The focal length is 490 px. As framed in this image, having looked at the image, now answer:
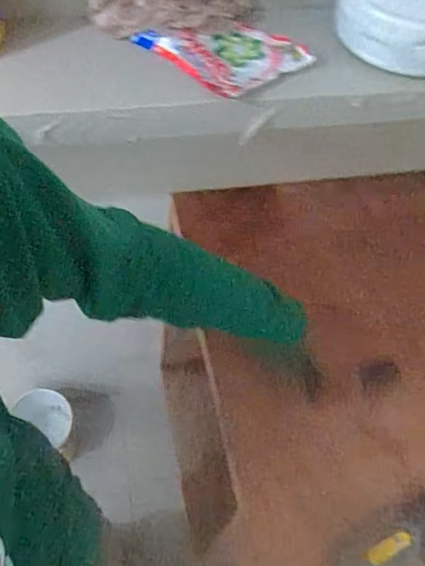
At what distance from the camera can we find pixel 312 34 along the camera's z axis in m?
0.615

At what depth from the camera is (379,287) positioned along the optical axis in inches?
31.19

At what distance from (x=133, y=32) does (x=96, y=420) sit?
1.125 metres

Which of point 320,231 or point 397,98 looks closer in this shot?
point 397,98

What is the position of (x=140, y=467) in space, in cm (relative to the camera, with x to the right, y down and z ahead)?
(-19.9, 49.3, 136.0)

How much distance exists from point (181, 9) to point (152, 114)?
128 millimetres

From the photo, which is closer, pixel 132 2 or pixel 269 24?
pixel 132 2

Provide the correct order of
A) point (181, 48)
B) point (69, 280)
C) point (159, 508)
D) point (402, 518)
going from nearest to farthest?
point (69, 280)
point (181, 48)
point (402, 518)
point (159, 508)

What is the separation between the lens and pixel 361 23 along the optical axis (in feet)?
1.628

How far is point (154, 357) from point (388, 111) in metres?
1.023

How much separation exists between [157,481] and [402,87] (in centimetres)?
115.3

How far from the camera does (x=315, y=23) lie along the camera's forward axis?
0.602 meters

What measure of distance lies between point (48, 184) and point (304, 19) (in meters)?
0.474

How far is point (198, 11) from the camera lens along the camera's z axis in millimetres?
505

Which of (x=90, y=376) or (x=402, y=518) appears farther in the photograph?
(x=90, y=376)

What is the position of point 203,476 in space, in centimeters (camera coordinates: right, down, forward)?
(-2.7, 50.3, 133.9)

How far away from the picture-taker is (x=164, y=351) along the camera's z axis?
55.44 inches

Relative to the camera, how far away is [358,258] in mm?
808

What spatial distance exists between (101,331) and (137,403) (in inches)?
8.85

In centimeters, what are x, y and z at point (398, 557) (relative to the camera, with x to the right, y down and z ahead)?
(18.1, 26.8, 52.9)

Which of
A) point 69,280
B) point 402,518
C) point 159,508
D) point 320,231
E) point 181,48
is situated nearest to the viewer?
point 69,280

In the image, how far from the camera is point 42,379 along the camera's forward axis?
139.7cm

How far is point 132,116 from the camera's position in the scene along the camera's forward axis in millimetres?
464
